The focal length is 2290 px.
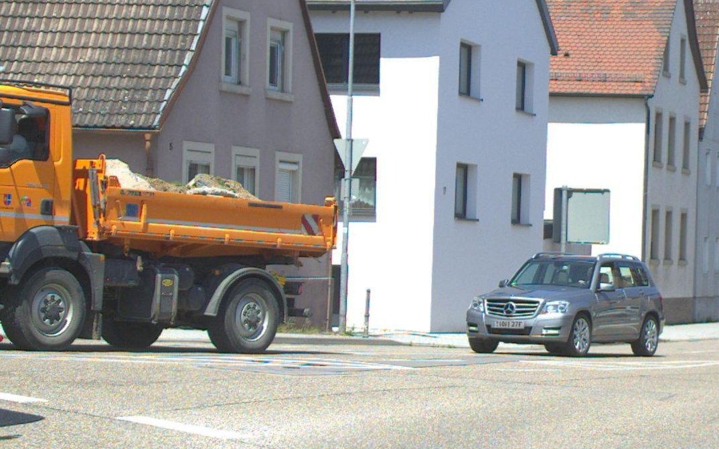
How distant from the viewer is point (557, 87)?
5626 cm

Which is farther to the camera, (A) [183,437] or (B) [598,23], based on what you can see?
(B) [598,23]

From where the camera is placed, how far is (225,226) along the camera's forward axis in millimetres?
27681

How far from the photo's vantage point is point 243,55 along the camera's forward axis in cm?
3983

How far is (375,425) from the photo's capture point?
1743 centimetres

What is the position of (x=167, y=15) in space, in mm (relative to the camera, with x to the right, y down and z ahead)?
(-3257, -3536, 39184)

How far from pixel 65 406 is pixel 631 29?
52934 millimetres

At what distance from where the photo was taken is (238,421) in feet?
54.7

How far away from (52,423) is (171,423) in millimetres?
855

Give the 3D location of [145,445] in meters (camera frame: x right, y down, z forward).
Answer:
(-1.40, 1.44, 15.04)

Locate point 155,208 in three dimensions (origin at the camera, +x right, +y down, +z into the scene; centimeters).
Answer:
(-237, -19, 2677)

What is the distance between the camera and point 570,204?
67534 mm

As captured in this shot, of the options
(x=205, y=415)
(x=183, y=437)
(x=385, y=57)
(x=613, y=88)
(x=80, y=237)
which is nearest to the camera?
(x=183, y=437)

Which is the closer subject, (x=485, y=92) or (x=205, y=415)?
(x=205, y=415)

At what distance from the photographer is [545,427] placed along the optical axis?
18430mm

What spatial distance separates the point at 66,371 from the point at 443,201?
2791 cm

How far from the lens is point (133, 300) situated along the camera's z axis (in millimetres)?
28019

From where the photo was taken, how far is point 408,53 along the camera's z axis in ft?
160

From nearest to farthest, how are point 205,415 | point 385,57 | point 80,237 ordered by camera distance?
point 205,415 → point 80,237 → point 385,57

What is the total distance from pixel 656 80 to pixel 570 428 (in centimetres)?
4948

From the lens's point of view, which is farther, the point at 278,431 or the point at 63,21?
the point at 63,21

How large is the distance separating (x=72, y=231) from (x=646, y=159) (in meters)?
42.9

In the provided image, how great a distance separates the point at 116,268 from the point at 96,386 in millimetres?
6686
